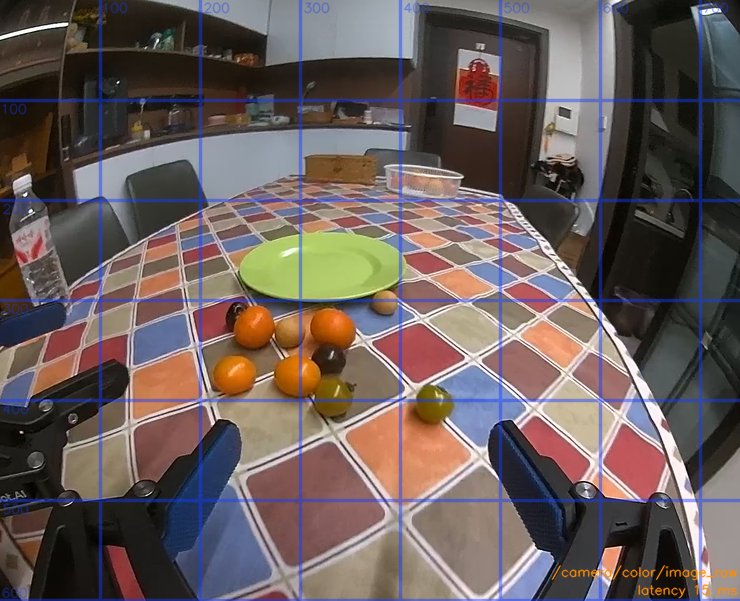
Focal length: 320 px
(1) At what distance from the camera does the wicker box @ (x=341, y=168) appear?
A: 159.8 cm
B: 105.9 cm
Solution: B
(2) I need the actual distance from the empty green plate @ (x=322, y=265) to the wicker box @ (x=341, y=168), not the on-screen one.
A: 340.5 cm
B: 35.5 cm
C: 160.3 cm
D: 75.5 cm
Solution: D
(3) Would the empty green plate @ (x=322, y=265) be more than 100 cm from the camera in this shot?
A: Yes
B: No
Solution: B
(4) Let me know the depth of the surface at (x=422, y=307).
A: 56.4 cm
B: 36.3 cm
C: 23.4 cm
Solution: B
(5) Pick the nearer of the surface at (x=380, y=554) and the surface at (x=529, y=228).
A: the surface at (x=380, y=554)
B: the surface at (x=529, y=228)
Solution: A
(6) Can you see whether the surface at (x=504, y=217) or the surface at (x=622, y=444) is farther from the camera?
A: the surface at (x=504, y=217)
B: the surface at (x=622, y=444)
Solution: A
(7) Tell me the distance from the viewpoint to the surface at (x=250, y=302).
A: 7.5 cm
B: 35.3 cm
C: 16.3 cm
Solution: B
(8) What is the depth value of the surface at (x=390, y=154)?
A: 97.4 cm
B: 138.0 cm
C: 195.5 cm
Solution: B
